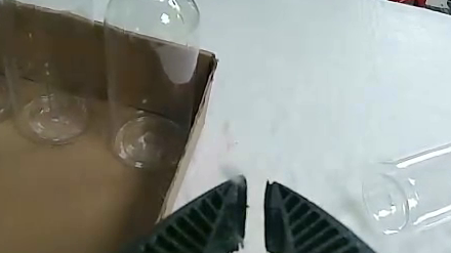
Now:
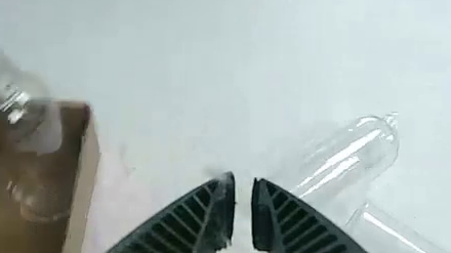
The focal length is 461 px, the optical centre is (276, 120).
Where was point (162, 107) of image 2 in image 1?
[268, 96]
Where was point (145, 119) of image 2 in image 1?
[250, 103]
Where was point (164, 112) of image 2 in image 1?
[270, 101]
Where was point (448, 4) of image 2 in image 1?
out of view
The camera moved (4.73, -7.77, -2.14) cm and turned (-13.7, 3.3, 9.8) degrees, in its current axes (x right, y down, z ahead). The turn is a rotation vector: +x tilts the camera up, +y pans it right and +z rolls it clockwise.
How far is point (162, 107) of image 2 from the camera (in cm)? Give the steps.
Match in image 1: (268, 96)
Lens distortion: small
With the camera's turn undone = (268, 96) rotated by (13.7, -3.3, -9.8) degrees = (227, -14)
Shift in y = -14 - 107 = -121 px
Pixels from centre = -14 - 120 = -134 px
Depth = (focal length * move down - pixels from centre * move ahead) / shift = (461 * (-7.77) - (-134) * (-2.14)) / (-121) = (-3581.97 - 286.76) / (-121) = -3868.73 / (-121) = 32.0 cm
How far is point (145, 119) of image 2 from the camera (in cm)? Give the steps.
Match in image 1: (250, 103)
Lens distortion: small
With the camera's turn undone = (250, 103) rotated by (13.7, -3.3, -9.8) degrees = (209, -3)
Shift in y = -3 - 119 = -122 px
Pixels from centre = -3 - 120 = -123 px
Depth = (focal length * move down - pixels from centre * move ahead) / shift = (461 * (-7.77) - (-123) * (-2.14)) / (-122) = (-3581.97 - 263.22) / (-122) = -3845.19 / (-122) = 31.5 cm
